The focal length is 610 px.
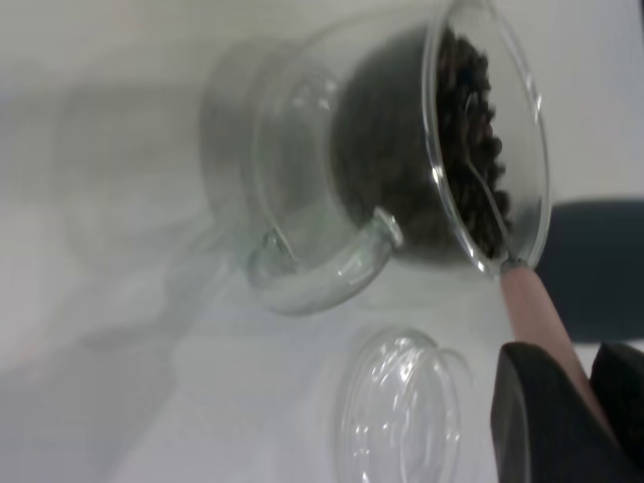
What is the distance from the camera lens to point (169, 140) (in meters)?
0.203

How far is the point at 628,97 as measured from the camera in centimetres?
72.3

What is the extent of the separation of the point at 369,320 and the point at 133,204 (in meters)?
0.127

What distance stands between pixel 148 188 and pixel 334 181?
0.220ft

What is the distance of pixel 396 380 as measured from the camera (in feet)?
0.947

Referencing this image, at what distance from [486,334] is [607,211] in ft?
0.354

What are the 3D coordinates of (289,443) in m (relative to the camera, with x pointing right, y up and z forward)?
(-0.015, -0.073, 0.231)

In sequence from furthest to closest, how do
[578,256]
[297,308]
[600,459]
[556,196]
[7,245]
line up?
[556,196]
[578,256]
[297,308]
[7,245]
[600,459]

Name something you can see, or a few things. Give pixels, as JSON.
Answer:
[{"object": "handle", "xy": [528, 301]}]

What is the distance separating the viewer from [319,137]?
247mm

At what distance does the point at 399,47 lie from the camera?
0.200 m

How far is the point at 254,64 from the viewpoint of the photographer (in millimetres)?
238

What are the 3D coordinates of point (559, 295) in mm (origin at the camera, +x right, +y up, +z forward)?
(141, -28, 379)

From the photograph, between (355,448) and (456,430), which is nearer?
(355,448)

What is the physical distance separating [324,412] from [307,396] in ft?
0.041

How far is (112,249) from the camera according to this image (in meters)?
0.182

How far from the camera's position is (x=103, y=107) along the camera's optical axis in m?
0.185

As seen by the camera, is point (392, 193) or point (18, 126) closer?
point (18, 126)
